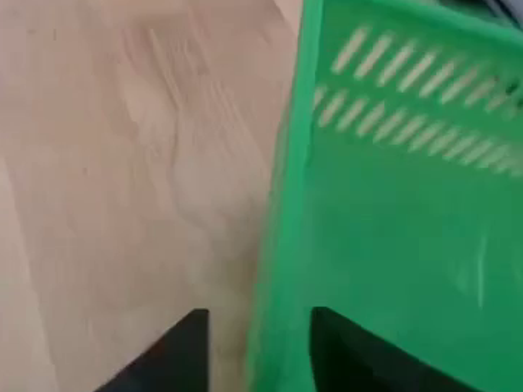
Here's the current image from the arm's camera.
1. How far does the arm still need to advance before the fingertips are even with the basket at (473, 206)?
7 cm
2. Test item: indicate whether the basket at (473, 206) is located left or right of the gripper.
right
